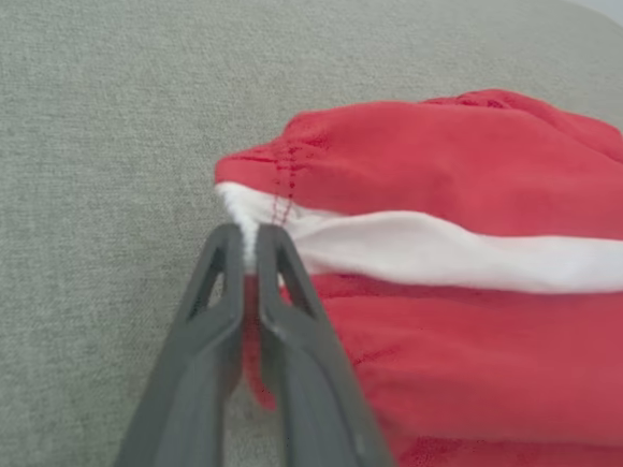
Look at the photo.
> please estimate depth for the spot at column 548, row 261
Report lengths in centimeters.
15.6 cm
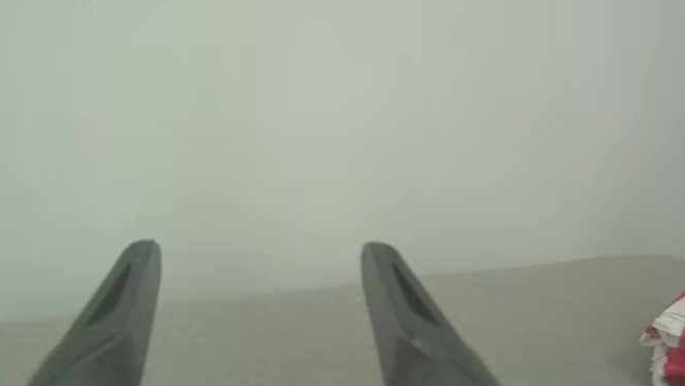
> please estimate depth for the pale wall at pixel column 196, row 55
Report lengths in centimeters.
50.9 cm
